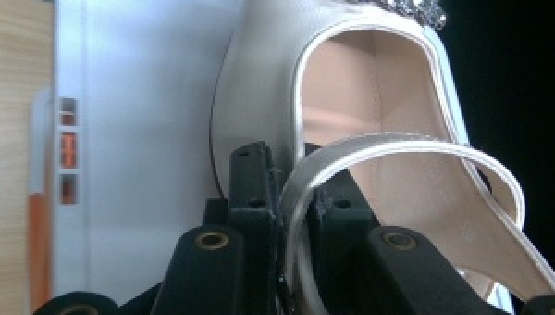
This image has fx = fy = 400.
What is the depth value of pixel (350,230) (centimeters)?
8.1 centimeters
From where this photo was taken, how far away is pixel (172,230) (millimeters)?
143 millimeters
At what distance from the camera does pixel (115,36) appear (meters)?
0.149 meters
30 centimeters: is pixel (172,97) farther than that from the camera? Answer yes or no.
No
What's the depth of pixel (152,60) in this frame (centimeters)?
15.6 centimeters
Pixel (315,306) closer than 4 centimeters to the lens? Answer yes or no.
No
